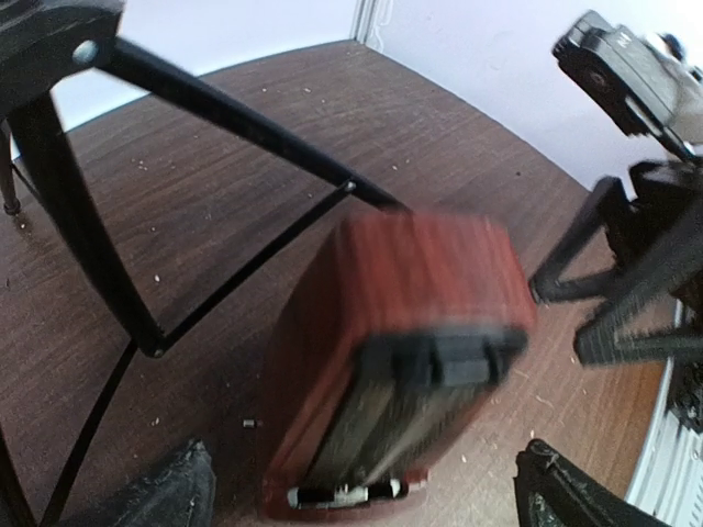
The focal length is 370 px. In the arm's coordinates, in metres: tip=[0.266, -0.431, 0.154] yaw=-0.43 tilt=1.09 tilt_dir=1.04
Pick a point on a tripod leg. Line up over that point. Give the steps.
Tripod leg: pixel (133, 65)
Where the gripper would land: (342, 480)
Error right in the image ≈ -0.084 m
Error up in the image ≈ 0.086 m
Image right, in the arm's axes = (cos(yaw), sin(yaw)) = (cos(-0.43), sin(-0.43)) = (0.909, -0.417)
Image up, in the arm's axes = (-sin(yaw), cos(yaw)) = (0.417, 0.909)
Move = error right × image right + error up × image up = -0.084 × (0.909, -0.417) + 0.086 × (0.417, 0.909) = (-0.040, 0.113) m
New position = tip + move = (0.266, -0.431) + (-0.040, 0.113) = (0.226, -0.318) m
Distance to move = √((-0.040)² + 0.113²) = 0.120 m
Lined up before the move (within 0.02 m)? 0.120 ≥ 0.02, so no
